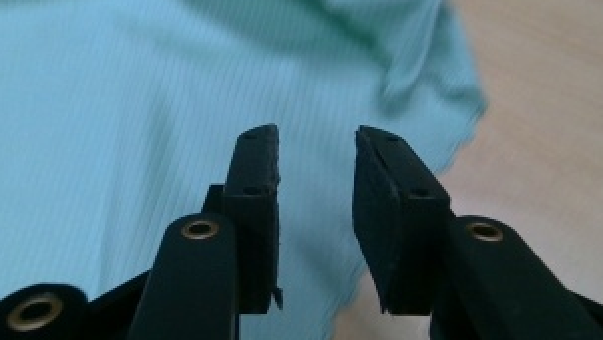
point (122,243) camera distance (centimeters): 13
point (307,317) distance to camera (centimeters): 13
Euclidean distance point (462,82) to point (229,84) (centimeters): 9
point (289,44) depth (from camera) (centimeters): 17
point (122,56) z distance from camera (centimeters): 17
point (462,82) range from camera (centimeters): 16
depth reading for point (229,84) (centimeters): 16
